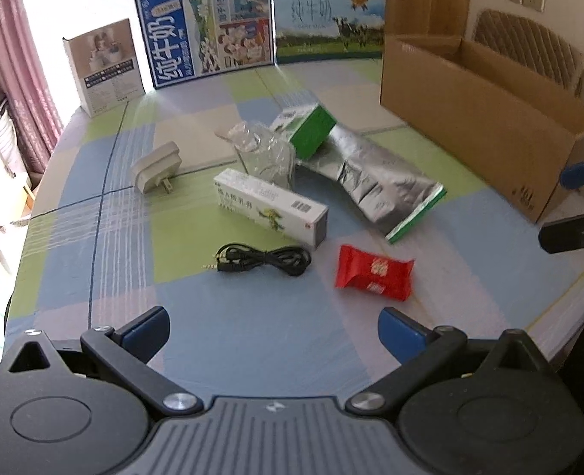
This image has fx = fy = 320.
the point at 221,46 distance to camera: 58 cm
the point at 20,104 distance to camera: 100 cm
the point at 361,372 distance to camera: 22 cm
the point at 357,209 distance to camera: 34 cm
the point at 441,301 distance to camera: 26 cm
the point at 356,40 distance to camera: 64 cm
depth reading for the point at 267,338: 24 cm
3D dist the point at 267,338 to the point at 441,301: 15 cm
